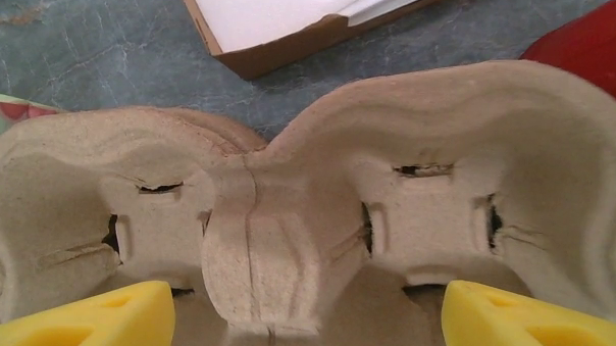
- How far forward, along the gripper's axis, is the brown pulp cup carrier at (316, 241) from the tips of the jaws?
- Looks like 2.7 cm.
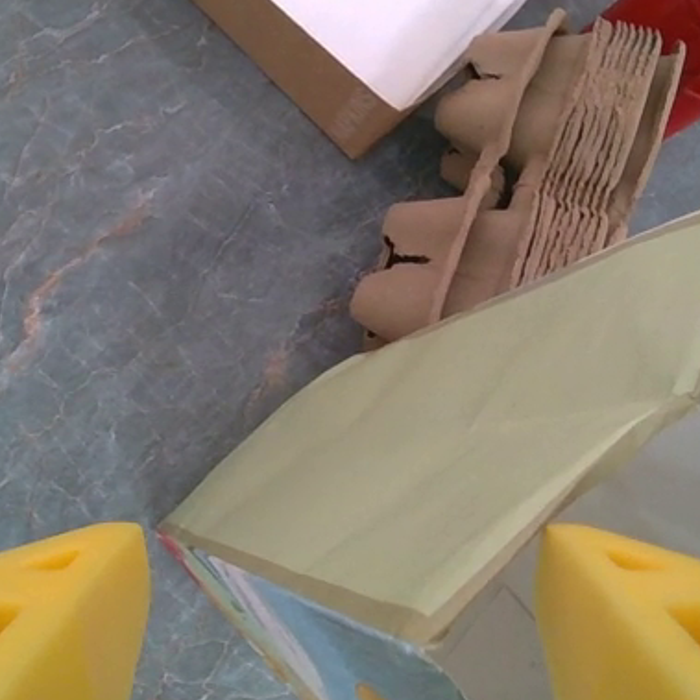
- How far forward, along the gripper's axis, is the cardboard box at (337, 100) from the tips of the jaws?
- Looks like 30.0 cm.
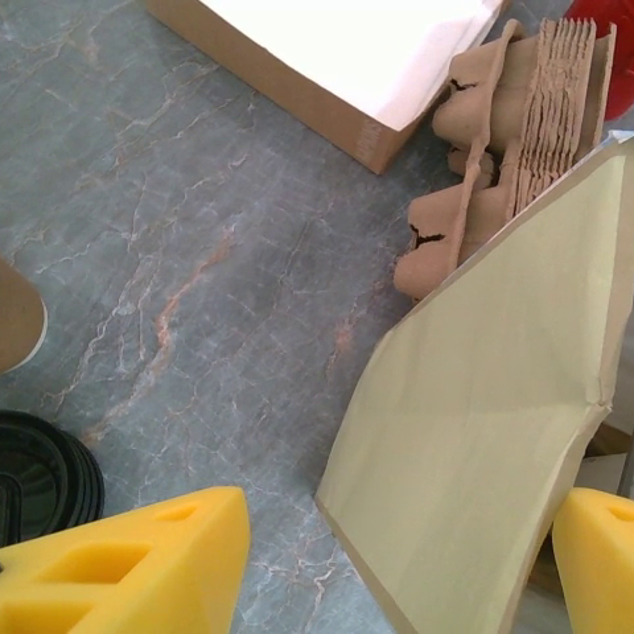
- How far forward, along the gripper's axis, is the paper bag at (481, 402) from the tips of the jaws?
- Looks like 3.9 cm.
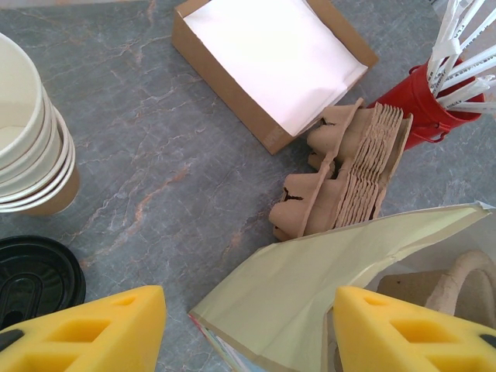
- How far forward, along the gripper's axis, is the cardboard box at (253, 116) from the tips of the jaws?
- Looks like 30.5 cm.
